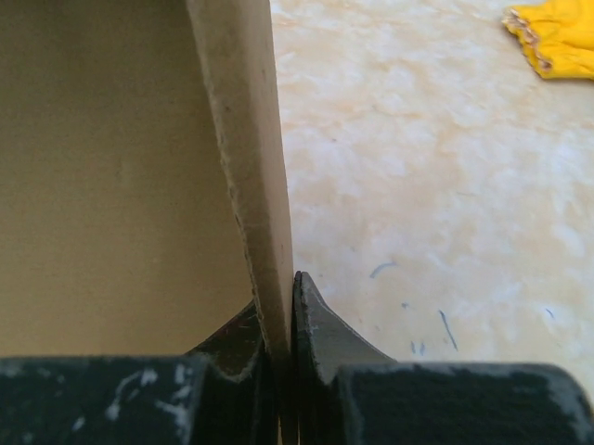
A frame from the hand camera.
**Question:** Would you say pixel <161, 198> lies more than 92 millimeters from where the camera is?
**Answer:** yes

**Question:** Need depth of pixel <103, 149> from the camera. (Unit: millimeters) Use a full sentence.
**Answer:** The distance from the camera to pixel <103, 149> comes out to 130 millimeters.

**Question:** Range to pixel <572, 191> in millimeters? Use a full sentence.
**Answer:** From the lens, pixel <572, 191> is about 286 millimeters away.

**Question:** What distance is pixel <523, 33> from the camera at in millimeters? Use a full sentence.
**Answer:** The estimated depth of pixel <523, 33> from the camera is 338 millimeters.

